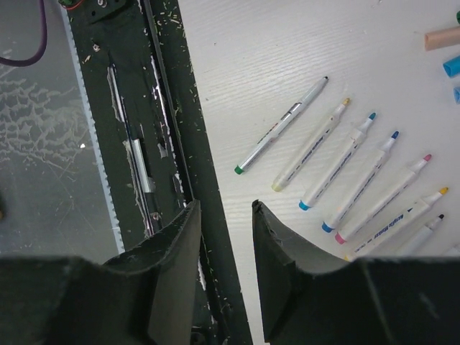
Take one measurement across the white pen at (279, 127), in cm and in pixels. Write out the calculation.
Actual size: about 13.0 cm
Edges: (236, 173), (327, 77)
Apparent size = sqrt((327 - 236)^2 + (173 - 77)^2) = 132 px
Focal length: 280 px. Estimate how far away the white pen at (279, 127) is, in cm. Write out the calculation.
Depth = focal length * actual size / apparent size = 280 * 13.0 / 132 = 27.6 cm
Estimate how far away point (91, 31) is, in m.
0.359
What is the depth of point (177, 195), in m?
0.344
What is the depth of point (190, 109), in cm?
33.5
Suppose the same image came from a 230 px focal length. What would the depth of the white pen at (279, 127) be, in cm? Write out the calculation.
Depth = focal length * actual size / apparent size = 230 * 13.0 / 132 = 22.7 cm
